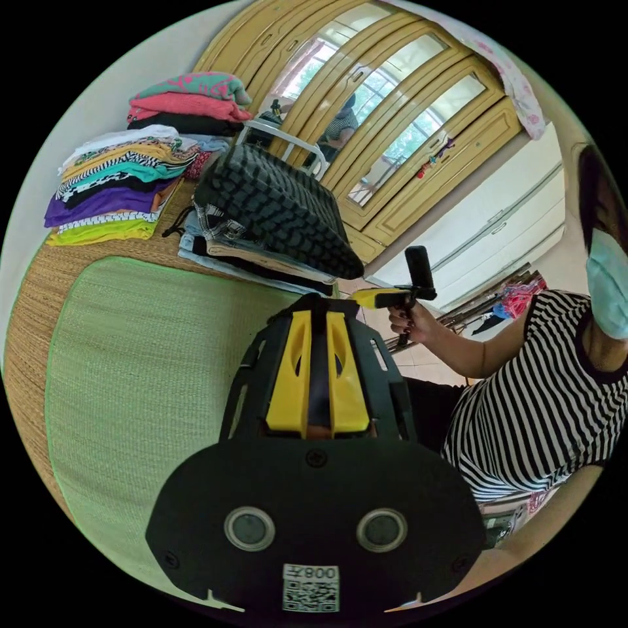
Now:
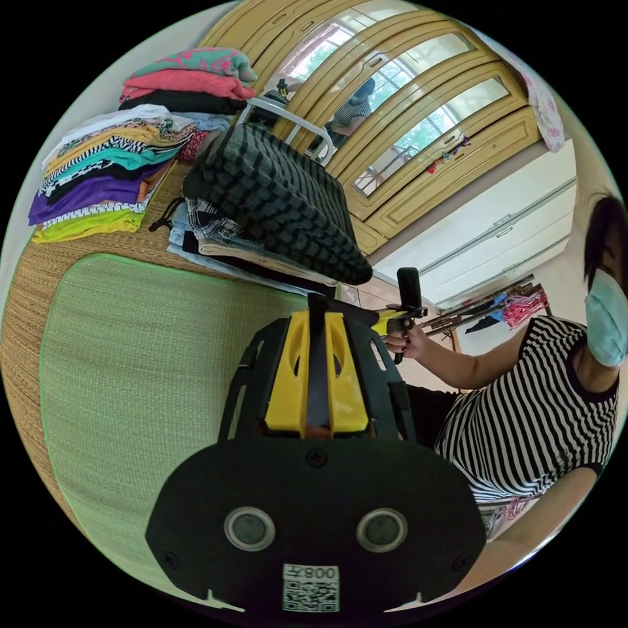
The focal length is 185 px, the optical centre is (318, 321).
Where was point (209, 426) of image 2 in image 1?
[211, 413]
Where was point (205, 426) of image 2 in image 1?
[208, 412]
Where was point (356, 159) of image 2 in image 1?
[348, 171]
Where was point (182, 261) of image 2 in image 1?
[191, 264]
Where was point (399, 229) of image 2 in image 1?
[395, 236]
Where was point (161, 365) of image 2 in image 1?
[170, 353]
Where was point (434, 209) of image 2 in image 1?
[428, 214]
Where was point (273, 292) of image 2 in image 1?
[275, 291]
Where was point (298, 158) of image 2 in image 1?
[292, 172]
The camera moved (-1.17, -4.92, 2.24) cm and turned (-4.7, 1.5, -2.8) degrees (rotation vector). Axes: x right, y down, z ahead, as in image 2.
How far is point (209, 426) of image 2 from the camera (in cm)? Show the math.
Match in image 1: (211, 413)
Lens distortion: too large to triangulate
Depth ≈ 23.5 cm
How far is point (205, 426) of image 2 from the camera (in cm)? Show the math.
Match in image 1: (208, 412)
Lens distortion: too large to triangulate
Depth ≈ 23.2 cm
